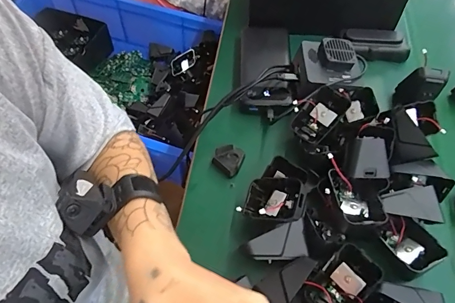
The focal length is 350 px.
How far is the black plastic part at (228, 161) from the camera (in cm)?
42.9
